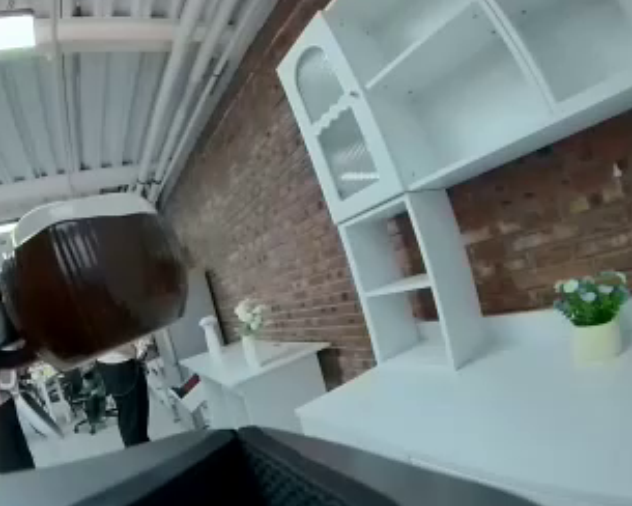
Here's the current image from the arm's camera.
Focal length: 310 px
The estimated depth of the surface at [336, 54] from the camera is 35in.
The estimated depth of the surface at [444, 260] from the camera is 35in.
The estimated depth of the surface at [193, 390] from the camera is 75in.
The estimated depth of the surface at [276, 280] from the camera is 78in.
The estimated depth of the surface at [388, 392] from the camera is 32in.
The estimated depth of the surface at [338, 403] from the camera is 32in.
